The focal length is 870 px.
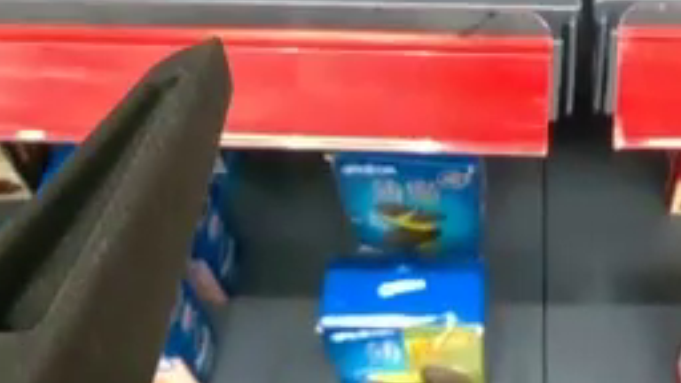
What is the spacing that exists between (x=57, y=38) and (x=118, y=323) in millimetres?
218

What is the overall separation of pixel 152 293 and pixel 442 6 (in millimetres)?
188

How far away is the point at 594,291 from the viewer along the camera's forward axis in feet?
2.197

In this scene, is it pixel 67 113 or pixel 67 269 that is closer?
pixel 67 269

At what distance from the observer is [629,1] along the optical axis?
25.9 centimetres

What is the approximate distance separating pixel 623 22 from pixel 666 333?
0.447 metres

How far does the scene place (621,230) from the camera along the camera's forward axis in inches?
27.19

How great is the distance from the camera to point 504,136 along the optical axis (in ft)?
0.923

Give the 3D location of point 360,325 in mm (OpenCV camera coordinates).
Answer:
(15, 81, 551)

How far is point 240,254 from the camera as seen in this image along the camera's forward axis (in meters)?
0.742

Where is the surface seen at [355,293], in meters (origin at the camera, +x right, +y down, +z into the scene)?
(0.011, 0.063, 0.558)

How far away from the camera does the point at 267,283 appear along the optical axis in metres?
0.724

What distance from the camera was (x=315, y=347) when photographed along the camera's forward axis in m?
0.688

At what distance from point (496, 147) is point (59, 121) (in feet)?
0.480

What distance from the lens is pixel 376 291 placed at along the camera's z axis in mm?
556

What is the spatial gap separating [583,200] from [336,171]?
22.4cm

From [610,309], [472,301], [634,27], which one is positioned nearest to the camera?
[634,27]

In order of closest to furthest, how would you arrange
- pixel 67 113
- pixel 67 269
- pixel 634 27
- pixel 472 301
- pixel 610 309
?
pixel 67 269, pixel 634 27, pixel 67 113, pixel 472 301, pixel 610 309

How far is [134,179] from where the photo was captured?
100 mm

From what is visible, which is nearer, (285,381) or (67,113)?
(67,113)

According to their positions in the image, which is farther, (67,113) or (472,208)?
(472,208)

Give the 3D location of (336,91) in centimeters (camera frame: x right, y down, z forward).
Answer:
(-0.1, -3.2, 28.4)

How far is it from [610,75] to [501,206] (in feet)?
1.524
